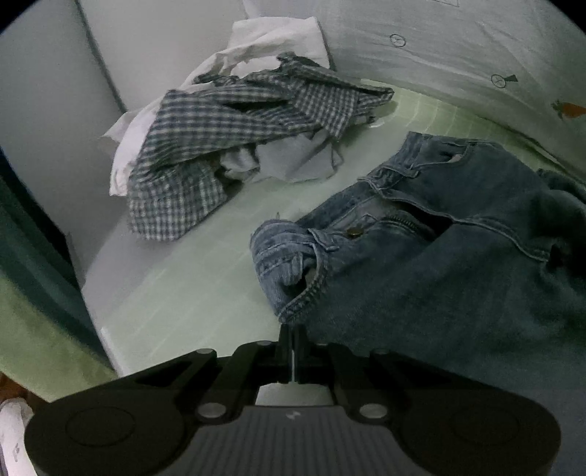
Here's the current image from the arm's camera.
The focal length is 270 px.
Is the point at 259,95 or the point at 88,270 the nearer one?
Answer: the point at 259,95
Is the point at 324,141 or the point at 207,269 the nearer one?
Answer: the point at 207,269
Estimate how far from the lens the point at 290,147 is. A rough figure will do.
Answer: approximately 32 centimetres
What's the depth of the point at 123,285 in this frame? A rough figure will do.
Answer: approximately 31 centimetres
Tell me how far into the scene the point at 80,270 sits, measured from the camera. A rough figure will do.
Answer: approximately 35 centimetres
